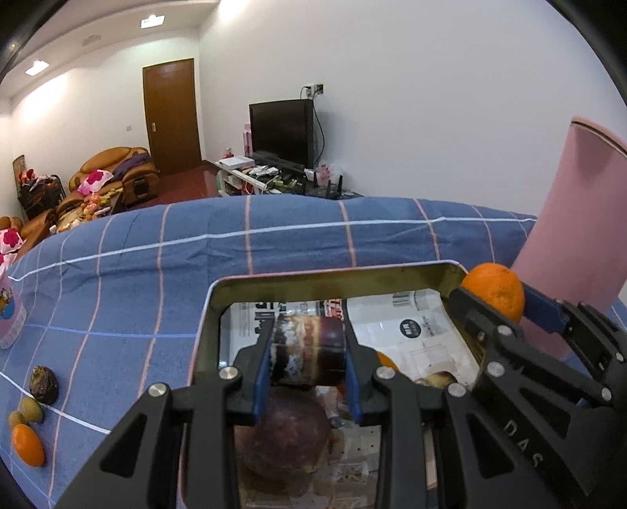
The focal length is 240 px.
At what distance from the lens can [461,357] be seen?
0.491 ft

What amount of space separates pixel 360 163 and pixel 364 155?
0.059m

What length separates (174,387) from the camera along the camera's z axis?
135 mm

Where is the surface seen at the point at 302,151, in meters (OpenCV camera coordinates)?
(-0.026, -0.714, 1.355)

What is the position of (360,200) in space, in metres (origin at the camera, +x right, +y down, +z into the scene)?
(0.054, -0.067, 0.230)

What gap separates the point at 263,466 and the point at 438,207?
0.272m

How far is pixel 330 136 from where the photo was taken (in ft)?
4.272

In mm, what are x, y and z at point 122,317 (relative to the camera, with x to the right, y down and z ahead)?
(-175, 47, 174)

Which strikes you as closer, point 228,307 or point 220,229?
point 228,307

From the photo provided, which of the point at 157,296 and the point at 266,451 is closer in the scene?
the point at 266,451

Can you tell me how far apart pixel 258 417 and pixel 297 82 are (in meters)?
1.834

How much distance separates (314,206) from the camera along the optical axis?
0.218 m

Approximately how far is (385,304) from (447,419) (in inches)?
5.55

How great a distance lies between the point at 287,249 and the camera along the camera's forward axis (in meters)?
0.204

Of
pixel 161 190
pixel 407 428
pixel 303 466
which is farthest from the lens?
pixel 161 190

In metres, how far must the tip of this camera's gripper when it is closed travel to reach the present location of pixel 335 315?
0.058

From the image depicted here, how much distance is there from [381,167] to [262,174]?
2.679 feet

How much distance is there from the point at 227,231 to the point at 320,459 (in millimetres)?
187

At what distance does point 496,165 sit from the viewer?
64.0 cm

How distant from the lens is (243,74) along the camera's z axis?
1.776m

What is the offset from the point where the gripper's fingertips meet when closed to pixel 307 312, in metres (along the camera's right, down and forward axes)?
(0.001, 0.000, 0.054)

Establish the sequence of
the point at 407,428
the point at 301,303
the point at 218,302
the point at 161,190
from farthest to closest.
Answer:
the point at 161,190 → the point at 301,303 → the point at 218,302 → the point at 407,428

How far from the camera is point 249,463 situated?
0.248ft

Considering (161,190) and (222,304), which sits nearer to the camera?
(222,304)

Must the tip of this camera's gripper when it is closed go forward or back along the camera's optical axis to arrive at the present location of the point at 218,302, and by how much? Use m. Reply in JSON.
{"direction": "forward", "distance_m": 0.030}

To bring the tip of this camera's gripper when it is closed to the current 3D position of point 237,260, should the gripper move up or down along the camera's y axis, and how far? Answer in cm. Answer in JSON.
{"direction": "up", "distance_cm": 4.1}

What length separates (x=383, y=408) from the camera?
0.064 m
